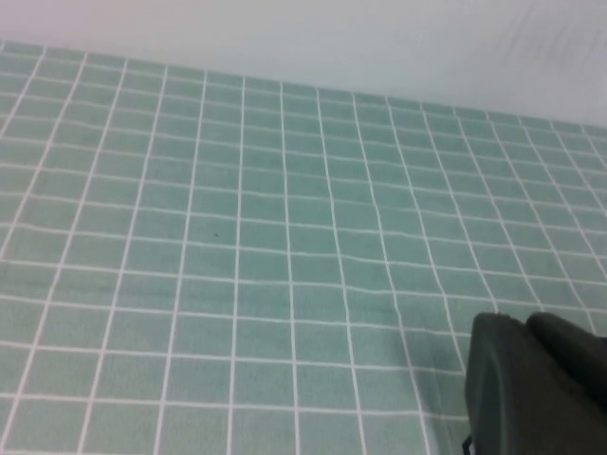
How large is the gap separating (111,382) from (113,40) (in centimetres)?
48.4

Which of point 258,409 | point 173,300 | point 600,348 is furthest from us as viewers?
point 173,300

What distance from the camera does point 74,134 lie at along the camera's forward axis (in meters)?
0.609

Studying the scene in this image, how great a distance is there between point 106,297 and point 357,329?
0.206 metres

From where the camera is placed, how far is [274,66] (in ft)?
2.460

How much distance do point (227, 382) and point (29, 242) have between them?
0.214 m

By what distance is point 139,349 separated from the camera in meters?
0.433

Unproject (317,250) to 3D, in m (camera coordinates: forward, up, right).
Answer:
(0.540, -0.015, 0.016)

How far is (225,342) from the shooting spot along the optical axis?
0.449 m

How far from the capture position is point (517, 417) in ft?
0.159

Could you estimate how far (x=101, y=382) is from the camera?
0.408m

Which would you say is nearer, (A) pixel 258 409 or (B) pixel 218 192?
(A) pixel 258 409

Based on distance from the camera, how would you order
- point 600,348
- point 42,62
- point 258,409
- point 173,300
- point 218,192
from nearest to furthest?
point 600,348
point 258,409
point 173,300
point 218,192
point 42,62

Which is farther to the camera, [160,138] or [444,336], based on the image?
[160,138]

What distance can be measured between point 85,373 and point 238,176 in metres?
0.265

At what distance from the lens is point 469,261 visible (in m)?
0.566

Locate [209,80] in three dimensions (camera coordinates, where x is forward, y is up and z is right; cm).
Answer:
(73.6, 19.9, -11.6)

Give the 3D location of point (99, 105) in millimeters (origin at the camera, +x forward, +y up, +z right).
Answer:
(655, 147, -228)

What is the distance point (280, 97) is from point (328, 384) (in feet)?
1.375

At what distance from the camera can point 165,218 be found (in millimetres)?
539

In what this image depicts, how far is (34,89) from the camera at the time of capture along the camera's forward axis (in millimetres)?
657

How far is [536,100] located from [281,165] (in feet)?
1.289

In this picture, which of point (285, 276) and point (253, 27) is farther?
point (253, 27)
